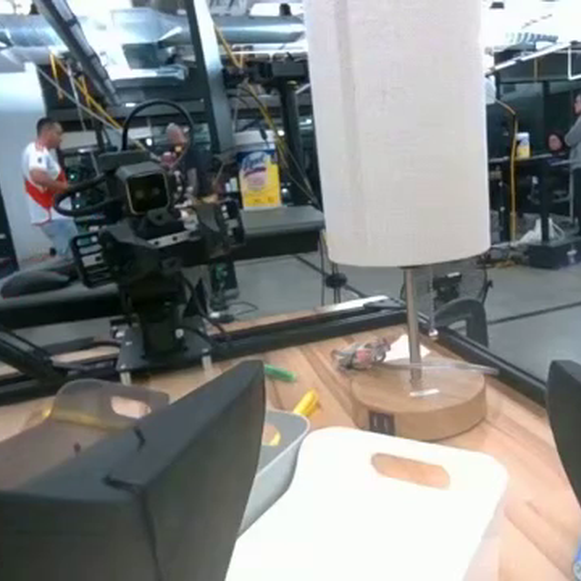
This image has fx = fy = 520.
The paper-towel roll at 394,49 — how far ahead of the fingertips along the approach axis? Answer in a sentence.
Measured along the approach axis, the fingertips are short of the paper-towel roll at 394,49 by 33.0 centimetres.
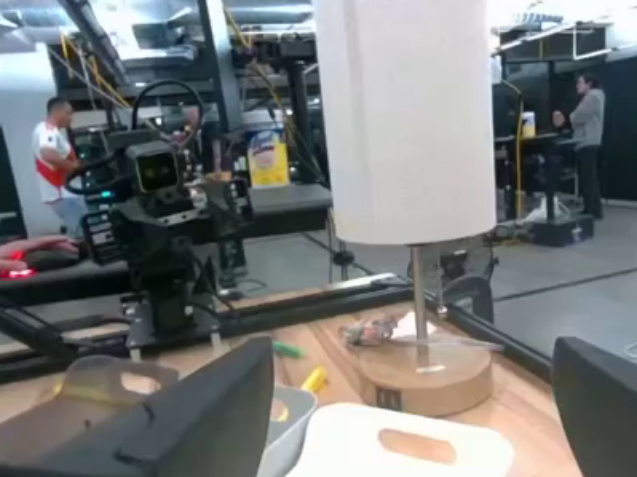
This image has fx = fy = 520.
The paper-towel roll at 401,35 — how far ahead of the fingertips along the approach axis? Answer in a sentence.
Measured along the approach axis, the fingertips are short of the paper-towel roll at 401,35 by 32.9 centimetres.
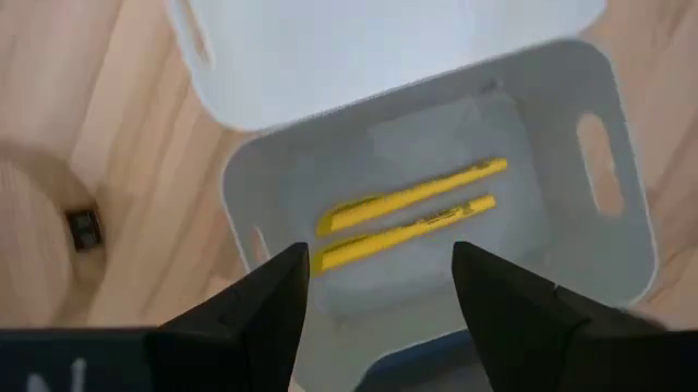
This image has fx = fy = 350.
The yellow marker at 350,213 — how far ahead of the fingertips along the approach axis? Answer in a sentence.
Measured along the approach axis, the fingertips are short of the yellow marker at 350,213 by 12.4 centimetres.
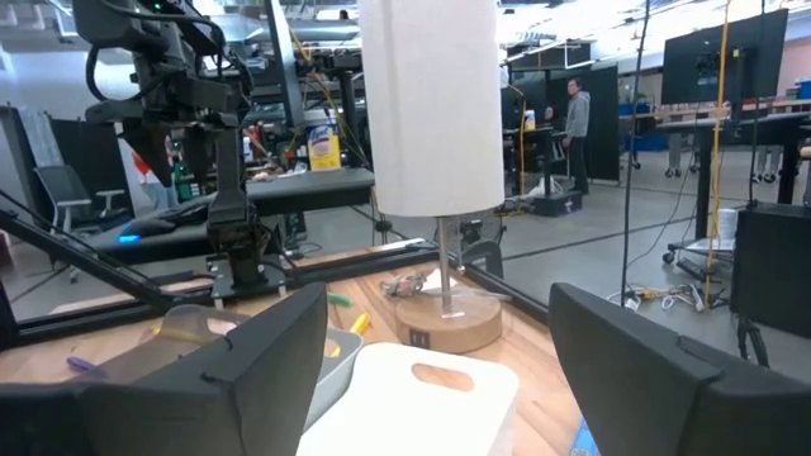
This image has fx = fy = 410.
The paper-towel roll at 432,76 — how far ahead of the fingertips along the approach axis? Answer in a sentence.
Measured along the approach axis, the fingertips are short of the paper-towel roll at 432,76 by 32.8 centimetres.
